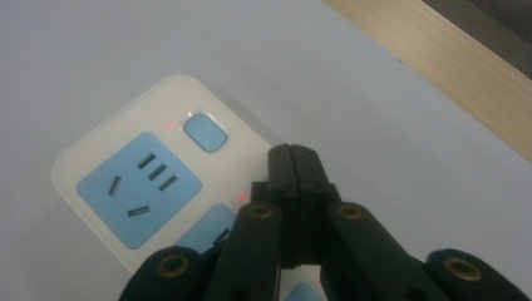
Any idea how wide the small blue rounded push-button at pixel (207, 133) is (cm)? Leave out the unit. 1.2
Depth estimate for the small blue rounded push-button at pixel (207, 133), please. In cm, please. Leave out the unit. 11.5
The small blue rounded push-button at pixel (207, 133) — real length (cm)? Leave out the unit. 1.9
